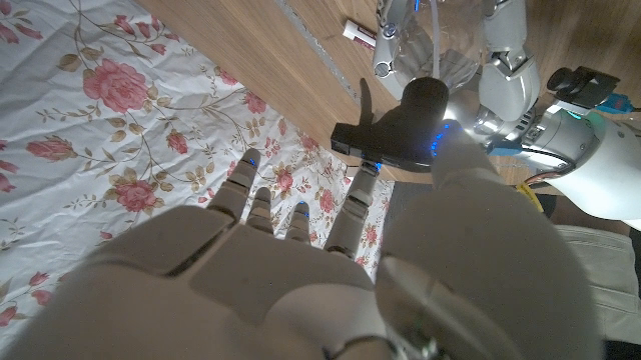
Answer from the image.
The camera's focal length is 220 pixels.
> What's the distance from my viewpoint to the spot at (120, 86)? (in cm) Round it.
approximately 38 cm
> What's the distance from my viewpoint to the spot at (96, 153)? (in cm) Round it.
approximately 37 cm
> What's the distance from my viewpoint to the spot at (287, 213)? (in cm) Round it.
approximately 64 cm
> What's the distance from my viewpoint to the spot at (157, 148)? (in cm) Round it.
approximately 43 cm
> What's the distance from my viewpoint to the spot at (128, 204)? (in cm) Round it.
approximately 40 cm
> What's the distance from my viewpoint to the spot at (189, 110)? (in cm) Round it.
approximately 47 cm
